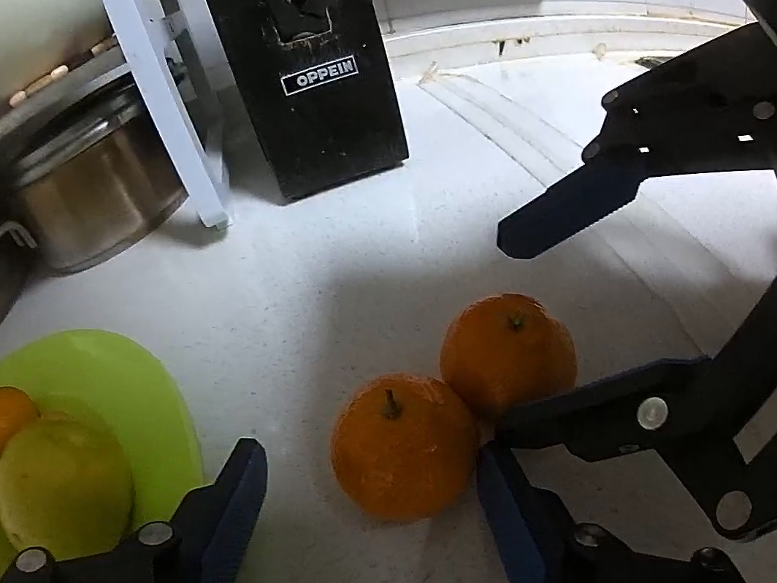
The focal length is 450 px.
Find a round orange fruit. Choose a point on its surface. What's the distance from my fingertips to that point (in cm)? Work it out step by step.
Where the fingertips would meet: pixel (369, 450), depth ~ 13.1 cm
Round orange fruit: pixel (405, 442), depth ~ 10.5 cm
Forward = object depth - fingertip depth = 10.5 - 13.1 = -2.6 cm
Right of the fingertips ~ 0.9 cm
Down from the fingertips ~ -0.9 cm
Straight-line distance = sqrt(forward**2 + right**2 + down**2) = sqrt((-2.6)**2 + 0.9**2 + (-0.9)**2) = 2.9 cm
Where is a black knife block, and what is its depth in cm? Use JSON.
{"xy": [316, 92], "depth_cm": 21.6}
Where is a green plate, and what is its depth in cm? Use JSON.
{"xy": [105, 372], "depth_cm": 16.9}
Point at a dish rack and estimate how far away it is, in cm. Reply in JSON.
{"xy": [154, 46], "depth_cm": 15.4}
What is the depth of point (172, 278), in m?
0.232
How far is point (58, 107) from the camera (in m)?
0.165
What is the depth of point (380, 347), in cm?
17.0
